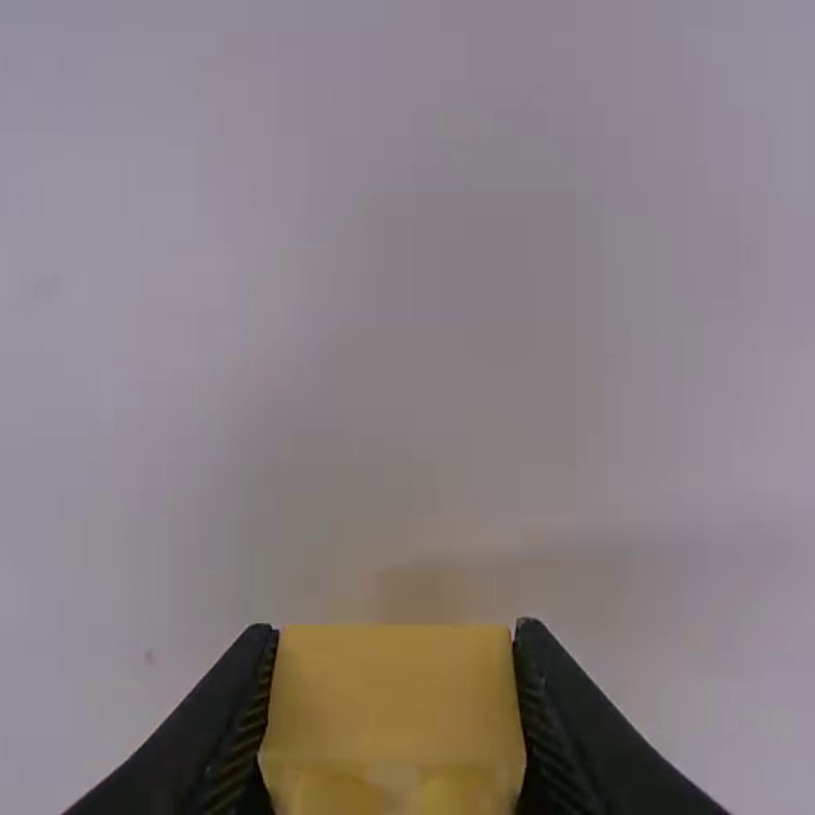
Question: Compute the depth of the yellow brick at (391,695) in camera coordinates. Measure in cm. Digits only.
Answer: 8.2

